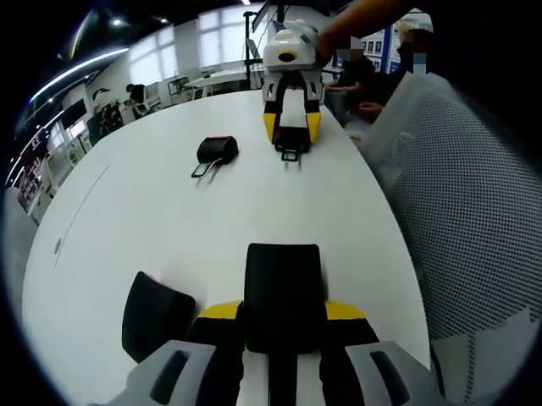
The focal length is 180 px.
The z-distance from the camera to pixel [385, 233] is 6.3 inches.
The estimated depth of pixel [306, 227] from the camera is 6.6 inches.
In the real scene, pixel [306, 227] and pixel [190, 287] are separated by 4.6 inches, point to point.
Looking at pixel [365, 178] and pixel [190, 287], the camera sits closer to pixel [190, 287].
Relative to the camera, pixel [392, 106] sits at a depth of 7.9 inches.
